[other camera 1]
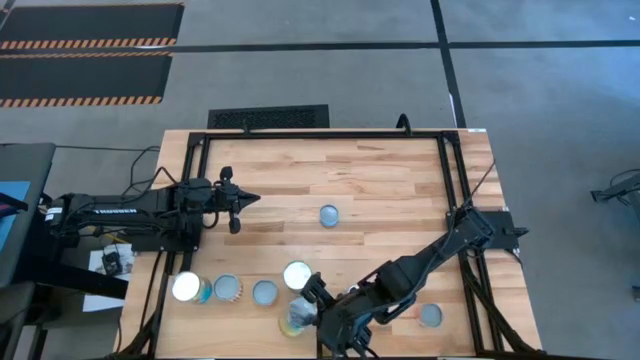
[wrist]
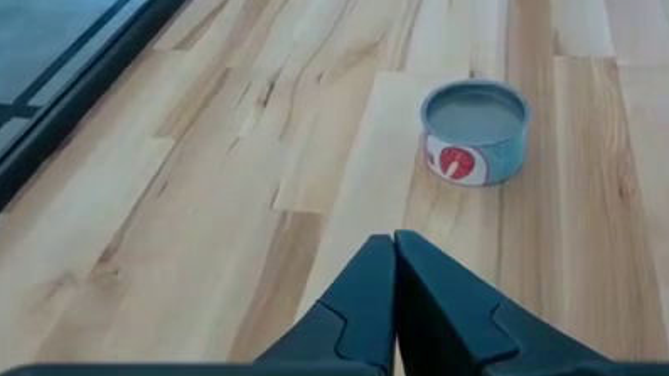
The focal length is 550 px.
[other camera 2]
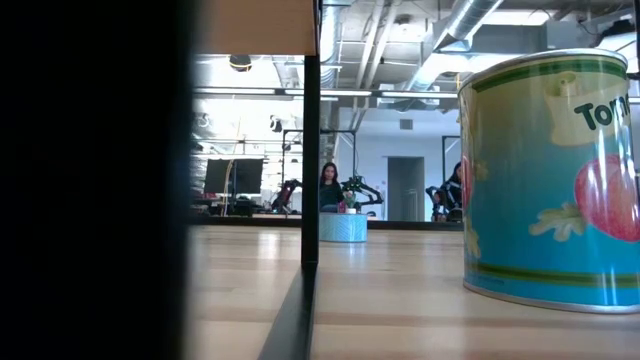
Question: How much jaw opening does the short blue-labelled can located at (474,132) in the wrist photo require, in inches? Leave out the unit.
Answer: 2.4

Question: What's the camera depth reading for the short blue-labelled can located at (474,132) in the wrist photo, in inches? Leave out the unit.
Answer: 13.1

